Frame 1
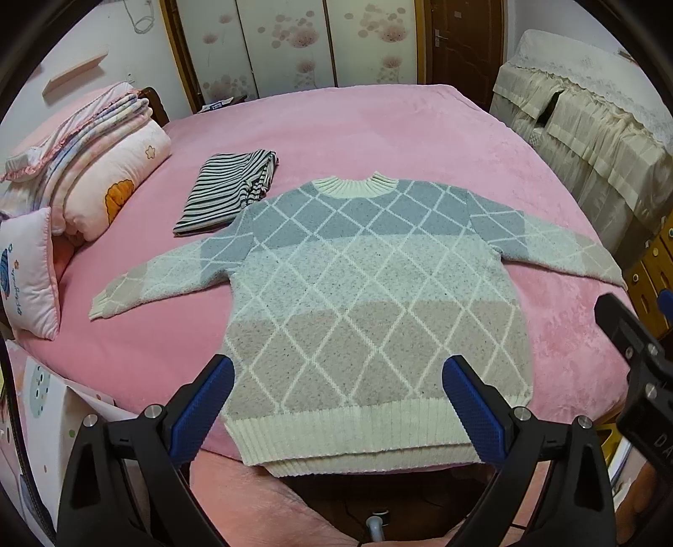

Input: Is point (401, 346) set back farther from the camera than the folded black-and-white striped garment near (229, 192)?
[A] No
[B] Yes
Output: A
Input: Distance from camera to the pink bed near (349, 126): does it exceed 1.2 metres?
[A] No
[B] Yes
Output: A
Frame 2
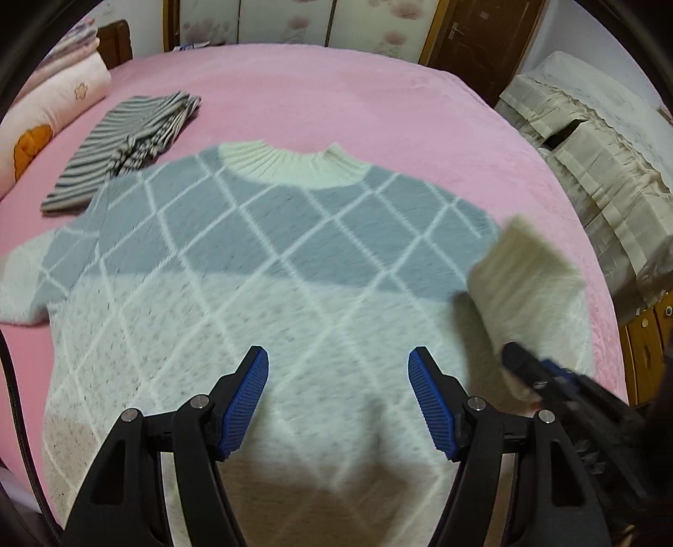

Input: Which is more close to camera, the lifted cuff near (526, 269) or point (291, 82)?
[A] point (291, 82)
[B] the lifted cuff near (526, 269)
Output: B
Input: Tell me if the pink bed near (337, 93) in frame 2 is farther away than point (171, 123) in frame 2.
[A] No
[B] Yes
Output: B
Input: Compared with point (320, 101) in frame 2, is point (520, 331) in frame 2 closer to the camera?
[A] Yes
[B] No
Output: A
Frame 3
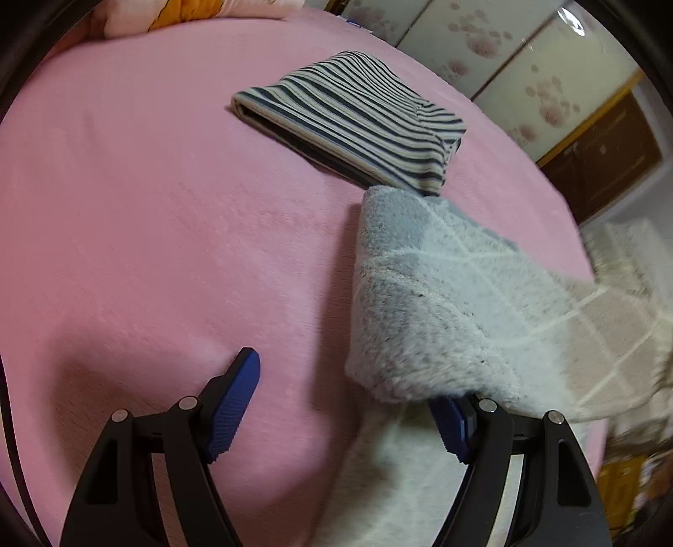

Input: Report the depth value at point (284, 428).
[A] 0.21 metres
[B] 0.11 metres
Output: B
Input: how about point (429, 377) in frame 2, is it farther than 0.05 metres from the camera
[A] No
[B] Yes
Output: B
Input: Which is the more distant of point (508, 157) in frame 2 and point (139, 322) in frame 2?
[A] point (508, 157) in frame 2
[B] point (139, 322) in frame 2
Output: A
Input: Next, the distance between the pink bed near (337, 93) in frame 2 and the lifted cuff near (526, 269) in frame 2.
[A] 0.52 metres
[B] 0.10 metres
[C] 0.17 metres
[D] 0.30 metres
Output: A
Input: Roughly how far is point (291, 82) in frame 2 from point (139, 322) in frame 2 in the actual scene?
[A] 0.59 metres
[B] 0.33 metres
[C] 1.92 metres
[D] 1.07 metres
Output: A
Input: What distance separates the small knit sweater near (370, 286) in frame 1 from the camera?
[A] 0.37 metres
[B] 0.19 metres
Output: A
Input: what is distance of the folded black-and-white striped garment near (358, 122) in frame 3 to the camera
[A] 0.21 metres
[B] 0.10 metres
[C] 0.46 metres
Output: A
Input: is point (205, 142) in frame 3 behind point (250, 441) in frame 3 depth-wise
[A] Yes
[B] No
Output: A
